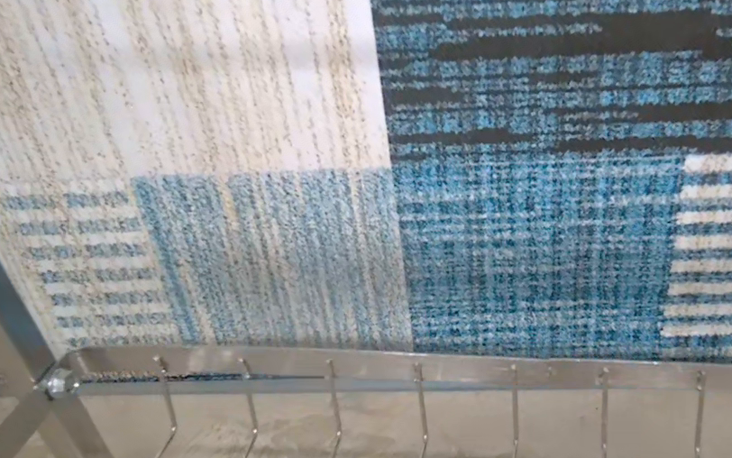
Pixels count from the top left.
The point at (437, 243) is further than the point at (722, 167) by how much? About 4.9 centimetres.
Depth reading at the point at (456, 47)? Maybe 26.6 centimetres.
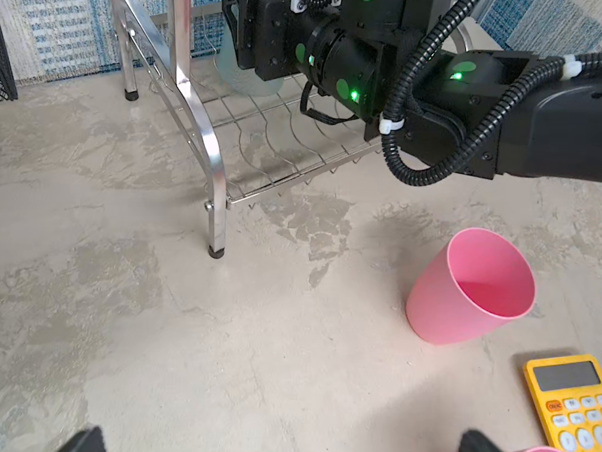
Depth reading at the point at (353, 380)? Maybe 37.7 centimetres.
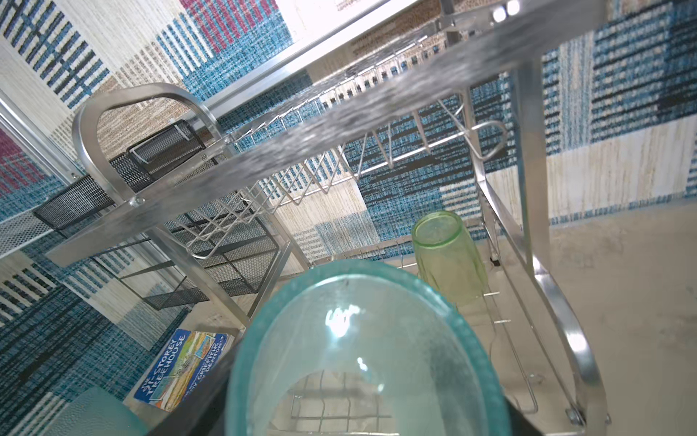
Depth reading at the point at (606, 60)? Maybe 31.0 centimetres.
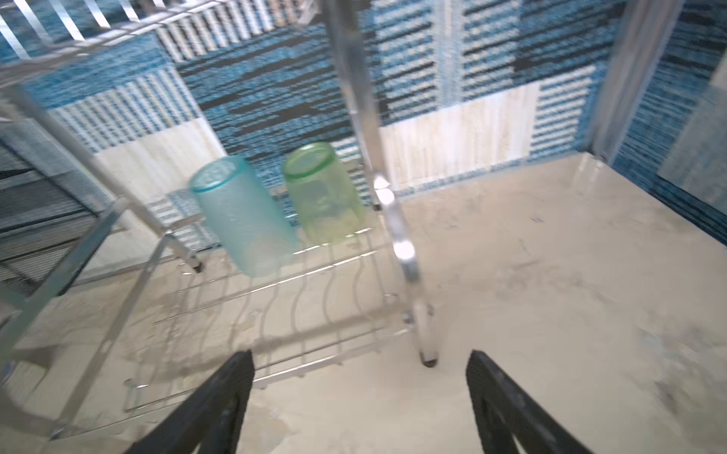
Depth reading at the point at (464, 50)? Maybe 32.9 centimetres.
